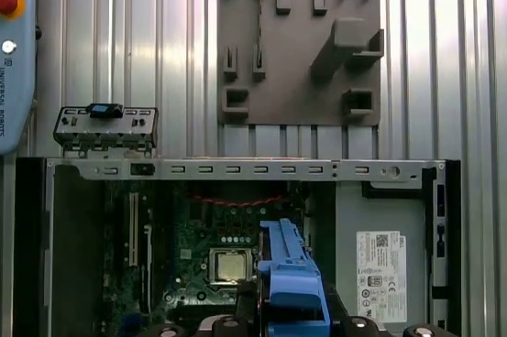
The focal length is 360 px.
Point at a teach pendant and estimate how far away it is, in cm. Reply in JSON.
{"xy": [1, 38], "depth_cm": 41.5}
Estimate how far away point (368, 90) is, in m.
0.423
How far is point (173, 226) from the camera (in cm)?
43.6
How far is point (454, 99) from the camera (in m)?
0.474
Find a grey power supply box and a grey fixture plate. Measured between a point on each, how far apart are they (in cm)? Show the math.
Grey power supply box: at (381, 248), depth ~ 30.7 cm
Grey fixture plate: at (294, 48), depth ~ 45.7 cm
Difference in the image plane ~ 22.2 cm
Depth difference = 45.7 - 30.7 = 15.0 cm
Total distance = sqrt(difference in the image plane**2 + depth difference**2) = sqrt(22.2**2 + 15.0**2) = 26.8 cm
